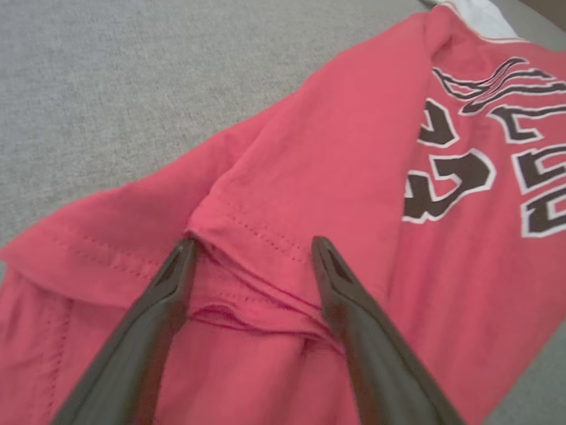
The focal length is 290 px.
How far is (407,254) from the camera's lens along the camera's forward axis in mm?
131

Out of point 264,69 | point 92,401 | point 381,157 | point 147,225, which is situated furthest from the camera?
point 264,69

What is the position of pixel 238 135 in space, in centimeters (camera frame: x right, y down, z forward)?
(-1.9, -3.3, 12.4)

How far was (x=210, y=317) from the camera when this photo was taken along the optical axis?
0.095m

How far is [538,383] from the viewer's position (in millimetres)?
145

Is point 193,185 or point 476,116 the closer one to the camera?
point 193,185

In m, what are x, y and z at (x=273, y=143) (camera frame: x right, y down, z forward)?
(-0.004, -0.029, 0.120)

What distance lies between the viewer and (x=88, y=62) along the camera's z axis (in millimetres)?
134

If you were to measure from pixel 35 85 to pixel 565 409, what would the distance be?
1.002 feet

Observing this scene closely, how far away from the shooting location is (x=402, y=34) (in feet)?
0.642

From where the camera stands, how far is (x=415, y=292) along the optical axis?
12.2 centimetres

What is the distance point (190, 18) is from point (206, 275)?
0.165 metres

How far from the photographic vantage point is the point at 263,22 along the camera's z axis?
19.4 centimetres

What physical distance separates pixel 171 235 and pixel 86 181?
0.043m

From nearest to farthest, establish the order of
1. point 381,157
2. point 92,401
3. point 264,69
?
1. point 92,401
2. point 381,157
3. point 264,69

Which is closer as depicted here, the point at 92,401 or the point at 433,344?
the point at 92,401

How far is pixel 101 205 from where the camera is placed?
0.291 feet

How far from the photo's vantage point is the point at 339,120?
14.0 cm

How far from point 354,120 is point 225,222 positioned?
8.3 centimetres

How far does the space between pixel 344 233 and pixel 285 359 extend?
0.169 ft

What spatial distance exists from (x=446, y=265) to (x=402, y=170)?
4.5 cm

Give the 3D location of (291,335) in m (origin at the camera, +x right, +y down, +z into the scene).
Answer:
(0.003, 0.042, 0.096)

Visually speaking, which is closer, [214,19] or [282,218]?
[282,218]
